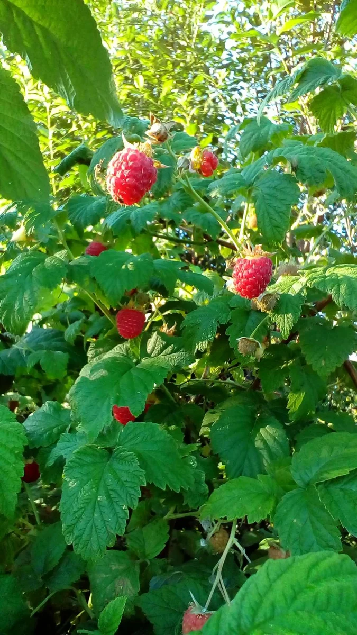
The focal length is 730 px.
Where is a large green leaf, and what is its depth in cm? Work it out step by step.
Position in the image: (118, 386)
Endpoints: (75, 410), (184, 352)
Apparent size = √((184 - 75)² + (410 - 352)²) = 123 px
True size ≈ 5.8 cm
Distance = focal length · true size / apparent size = 730 · 5.8 / 123 = 34.4 cm
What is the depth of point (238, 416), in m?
0.364
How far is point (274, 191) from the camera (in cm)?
36.4
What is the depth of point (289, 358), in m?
0.373
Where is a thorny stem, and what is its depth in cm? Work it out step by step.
Position in the image: (221, 564)
Endpoints: (207, 608), (236, 518)
Apparent size = √((236 - 207)² + (608 - 518)²) = 95 px
True size ≈ 3.8 cm
Distance = focal length · true size / apparent size = 730 · 3.8 / 95 = 29.2 cm
